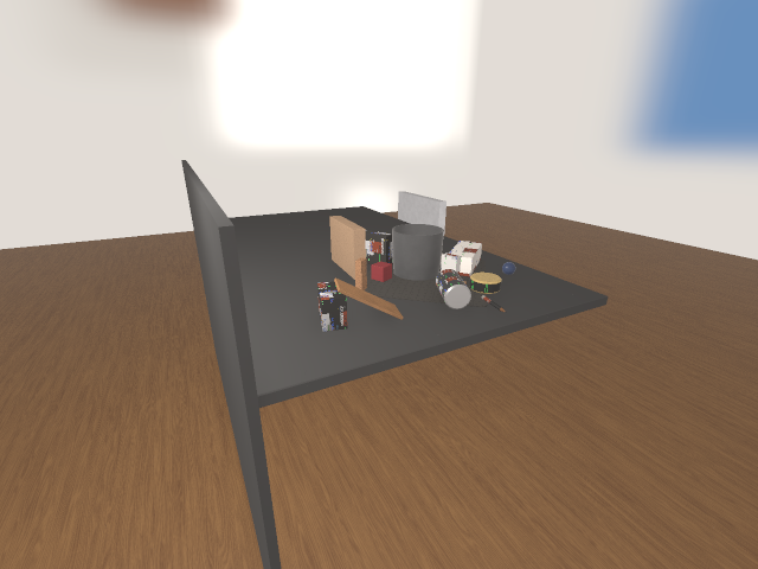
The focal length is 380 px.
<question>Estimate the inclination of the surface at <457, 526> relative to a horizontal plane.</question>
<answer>0°.</answer>
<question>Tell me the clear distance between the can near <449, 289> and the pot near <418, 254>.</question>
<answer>86 mm.</answer>
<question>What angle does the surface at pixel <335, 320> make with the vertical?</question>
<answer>0°.</answer>
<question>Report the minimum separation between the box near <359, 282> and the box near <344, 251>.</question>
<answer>64 mm.</answer>
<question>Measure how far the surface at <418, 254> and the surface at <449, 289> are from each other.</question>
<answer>208 mm.</answer>
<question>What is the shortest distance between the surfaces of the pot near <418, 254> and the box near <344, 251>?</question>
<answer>87 mm.</answer>
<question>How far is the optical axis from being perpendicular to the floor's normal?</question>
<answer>21°.</answer>
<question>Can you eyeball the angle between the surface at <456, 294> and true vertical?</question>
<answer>1°.</answer>
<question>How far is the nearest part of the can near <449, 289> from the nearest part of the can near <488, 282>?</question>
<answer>37 mm.</answer>
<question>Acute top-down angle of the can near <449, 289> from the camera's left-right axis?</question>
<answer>87°.</answer>
